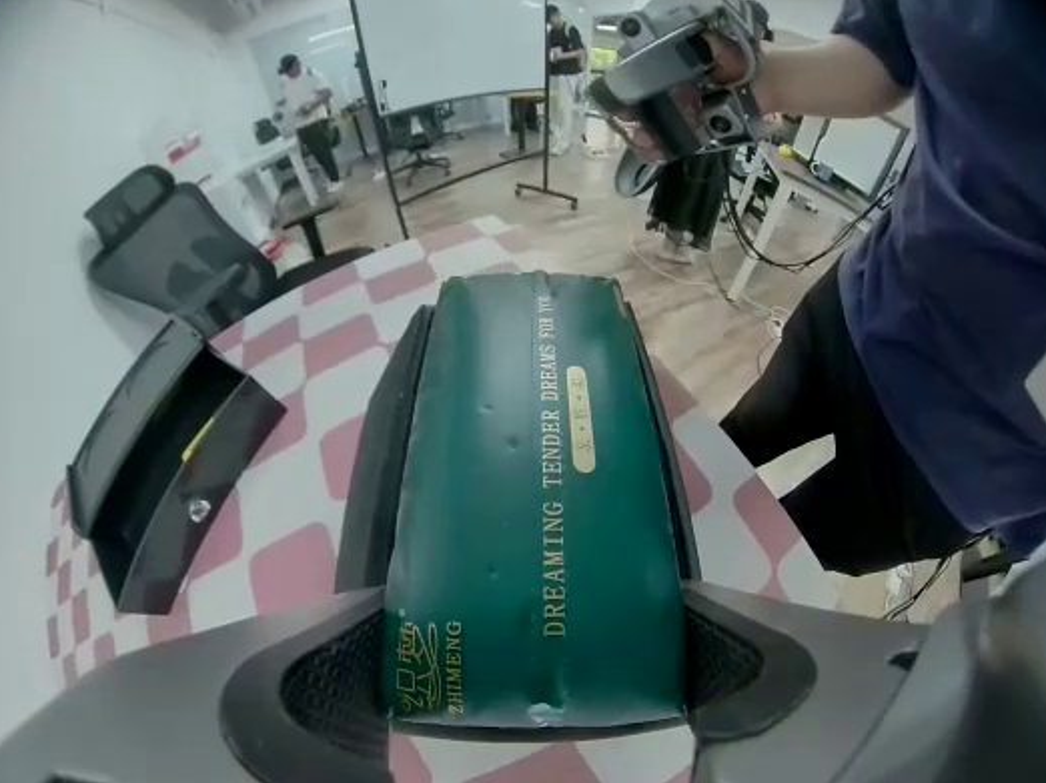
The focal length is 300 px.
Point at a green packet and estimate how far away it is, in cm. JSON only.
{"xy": [534, 597], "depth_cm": 6.9}
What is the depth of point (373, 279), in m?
0.33
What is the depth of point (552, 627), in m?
0.07
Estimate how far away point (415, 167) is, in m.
2.17
